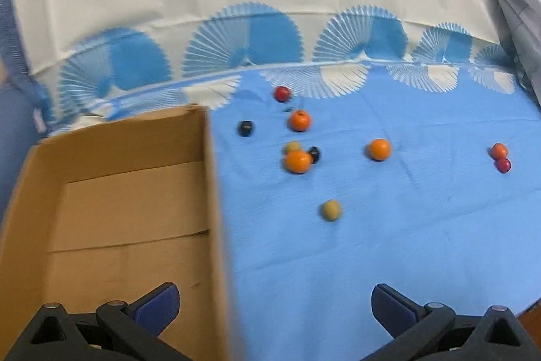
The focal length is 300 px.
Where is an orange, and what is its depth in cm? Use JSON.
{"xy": [299, 161], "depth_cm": 45.2}
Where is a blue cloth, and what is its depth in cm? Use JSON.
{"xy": [433, 224], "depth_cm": 41.8}
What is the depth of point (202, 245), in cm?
37.2
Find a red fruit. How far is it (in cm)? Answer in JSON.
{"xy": [504, 164], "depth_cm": 47.0}
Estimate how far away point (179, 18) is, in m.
0.48
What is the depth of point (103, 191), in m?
0.41
